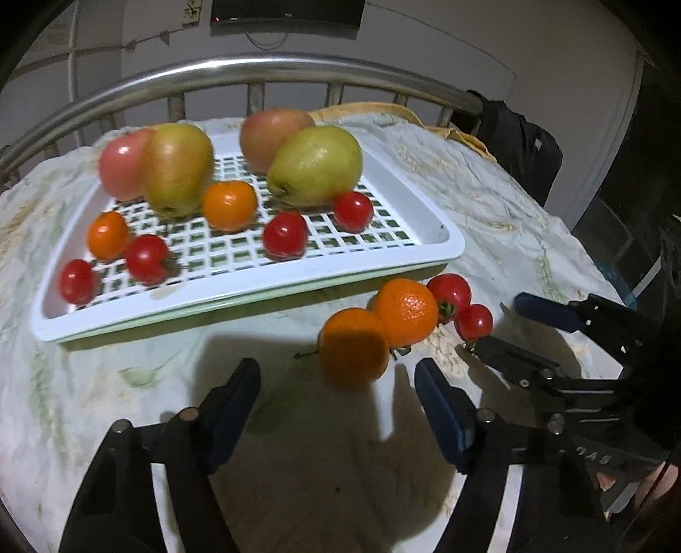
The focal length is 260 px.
Which is nearer to the camera, would you say: pixel (391, 515) or pixel (500, 268)?
Pixel (391, 515)
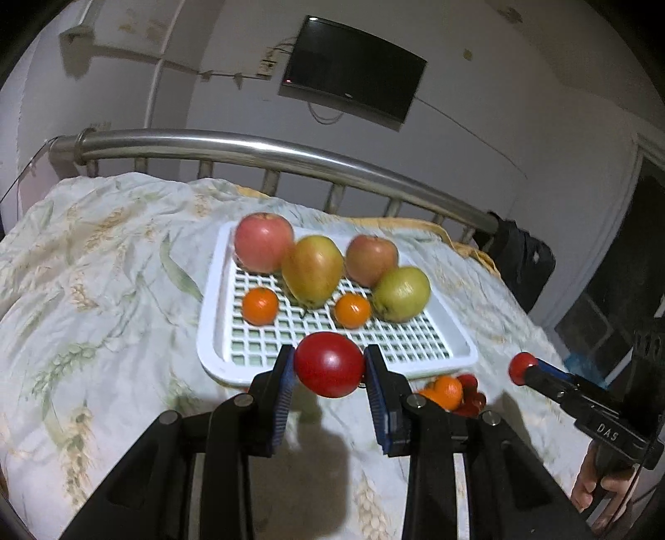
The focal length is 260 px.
Which is nearer to the camera, would you say: pixel (306, 148) or pixel (399, 393)?
Pixel (399, 393)
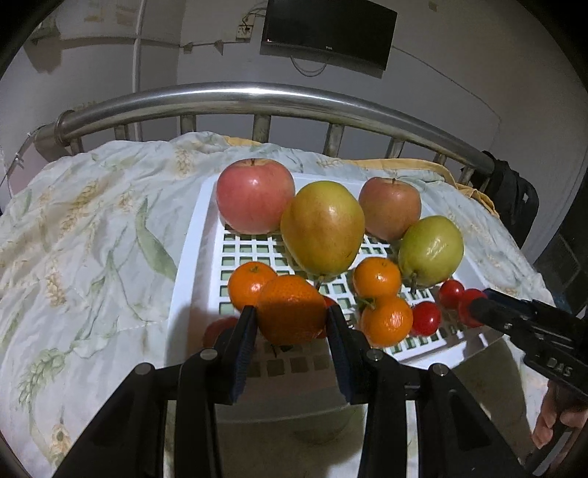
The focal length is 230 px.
Which is nearer to the camera, would you say: pixel (304, 337) or pixel (185, 161)?
Pixel (304, 337)
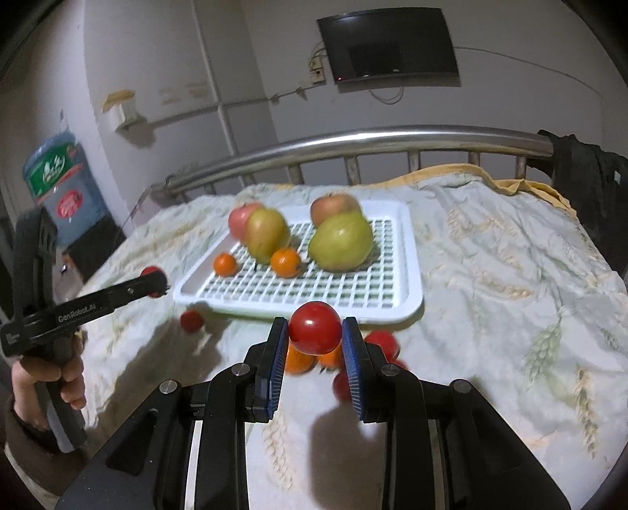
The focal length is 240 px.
Which is nearer to the camera, would you say: pixel (391, 266) or pixel (472, 97)?
Pixel (391, 266)
